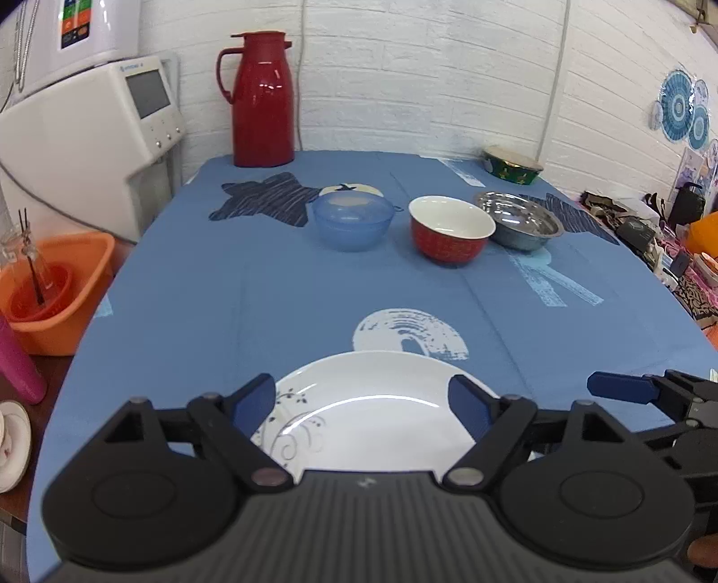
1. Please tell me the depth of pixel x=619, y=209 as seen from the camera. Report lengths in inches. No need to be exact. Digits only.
36
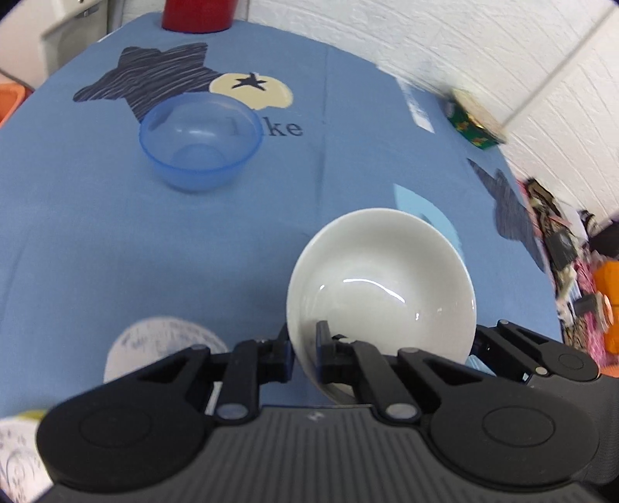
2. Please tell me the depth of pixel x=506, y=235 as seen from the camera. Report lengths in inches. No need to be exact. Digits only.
15
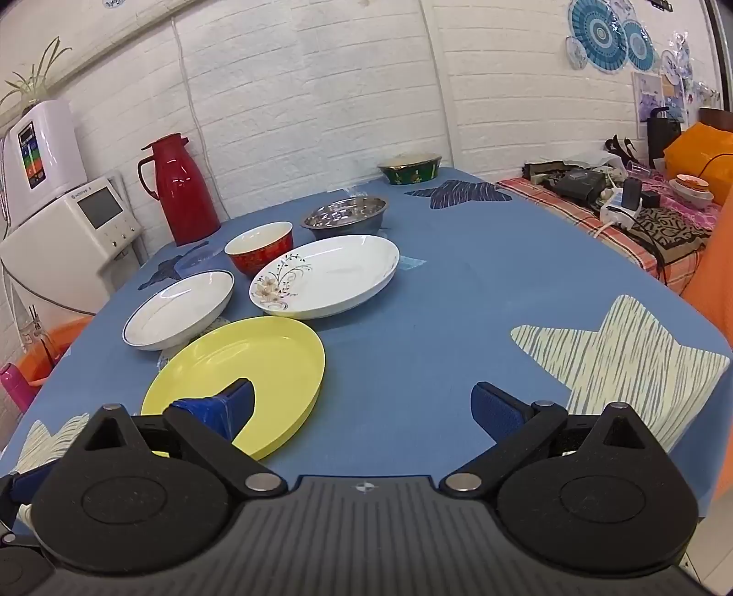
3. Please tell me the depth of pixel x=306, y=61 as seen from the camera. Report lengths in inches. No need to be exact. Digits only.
28
